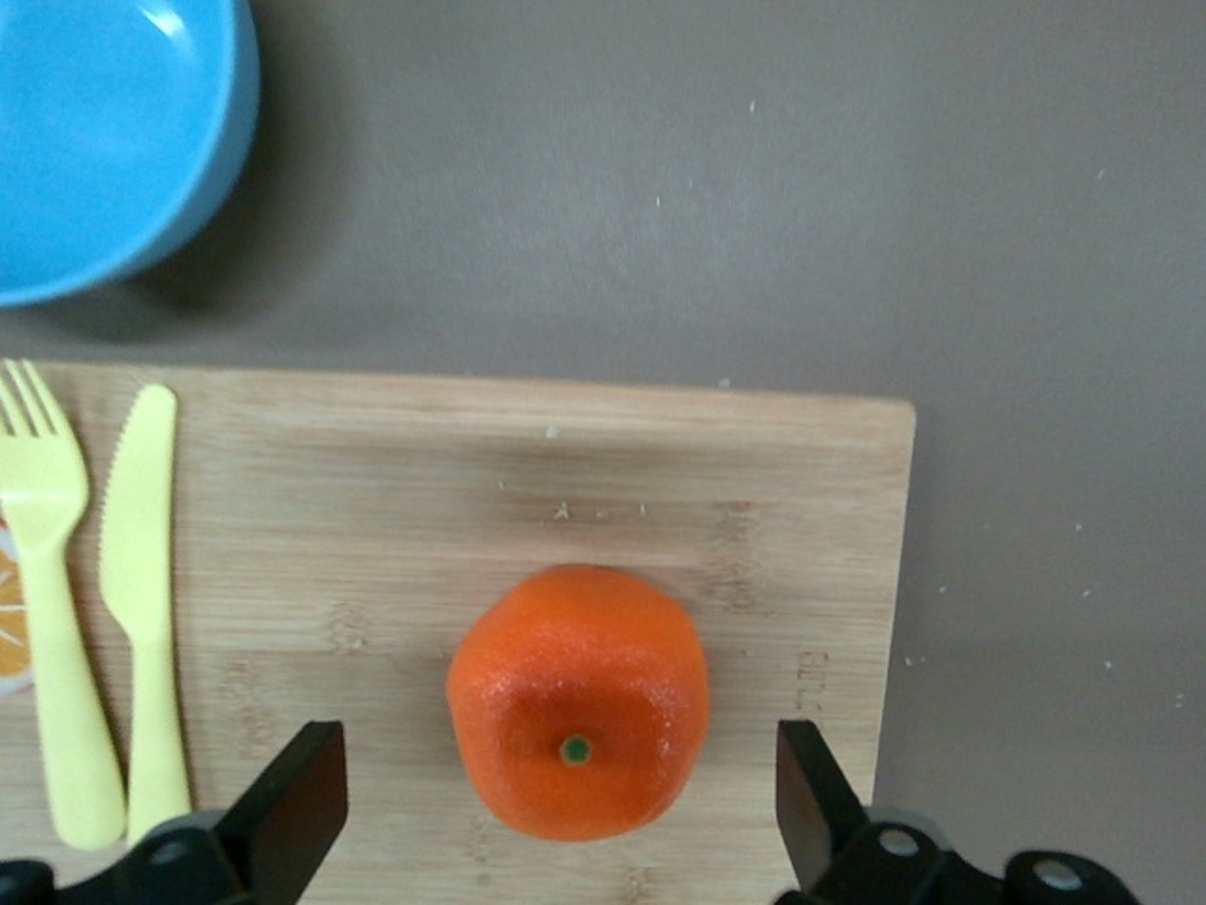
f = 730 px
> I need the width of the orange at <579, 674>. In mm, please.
69 millimeters
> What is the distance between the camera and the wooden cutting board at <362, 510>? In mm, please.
228 millimeters
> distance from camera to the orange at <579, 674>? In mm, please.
183 millimeters
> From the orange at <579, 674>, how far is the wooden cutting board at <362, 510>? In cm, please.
9.1 centimeters
